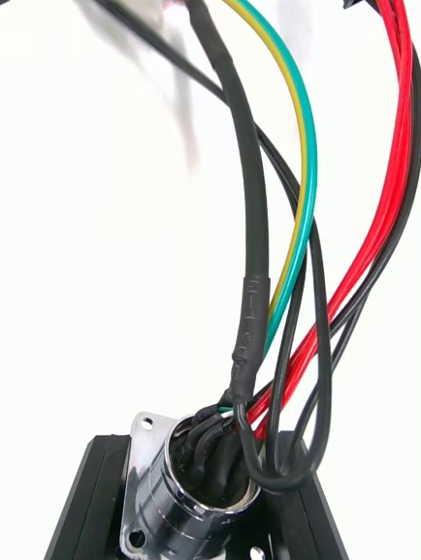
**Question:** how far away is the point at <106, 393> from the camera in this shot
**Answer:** 188 millimeters

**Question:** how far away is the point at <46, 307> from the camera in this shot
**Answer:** 168 millimeters

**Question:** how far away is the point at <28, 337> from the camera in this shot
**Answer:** 173 millimeters

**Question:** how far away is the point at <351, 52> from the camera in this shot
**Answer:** 141 millimeters

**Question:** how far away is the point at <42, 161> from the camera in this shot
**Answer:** 145 millimeters

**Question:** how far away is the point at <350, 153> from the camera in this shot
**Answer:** 155 millimeters

